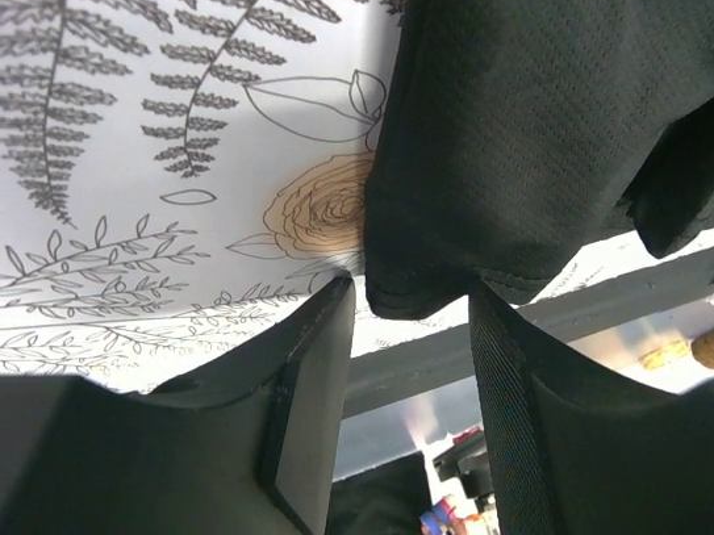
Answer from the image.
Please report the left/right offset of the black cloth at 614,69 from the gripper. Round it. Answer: Approximately 4 cm to the right.
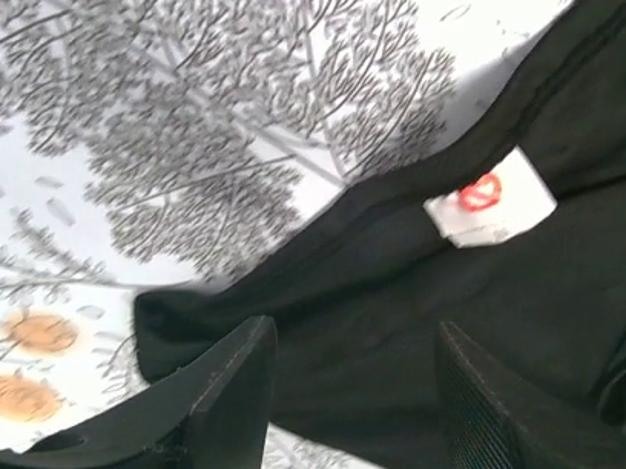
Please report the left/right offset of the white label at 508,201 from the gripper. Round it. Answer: Approximately 4 cm to the right.
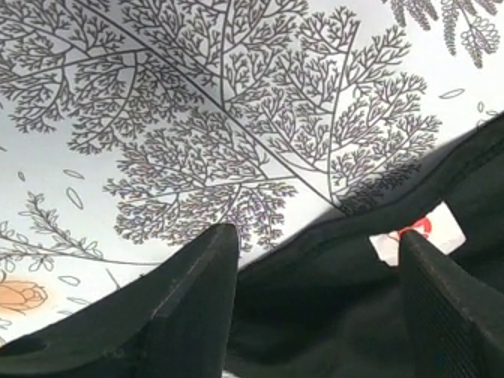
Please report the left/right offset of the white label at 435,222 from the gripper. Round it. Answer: Approximately 4 cm to the right.
